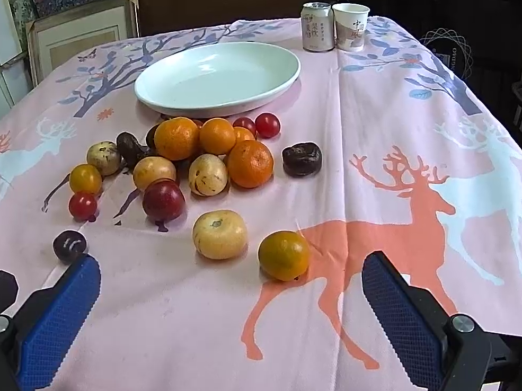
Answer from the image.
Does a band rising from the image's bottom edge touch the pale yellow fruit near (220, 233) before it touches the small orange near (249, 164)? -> yes
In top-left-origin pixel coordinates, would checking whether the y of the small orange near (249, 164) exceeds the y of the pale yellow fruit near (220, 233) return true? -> no
